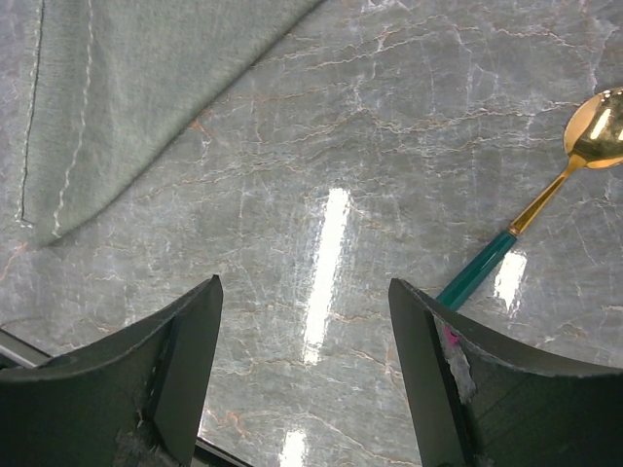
Straight-line range from the fingertips to the spoon: 190 millimetres.
Looking down the gripper's axis, the fingertips are behind the cloth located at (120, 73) by 286 millimetres.
The lateral offset of the slim teal handle from the gripper fingertips is 110 millimetres right.
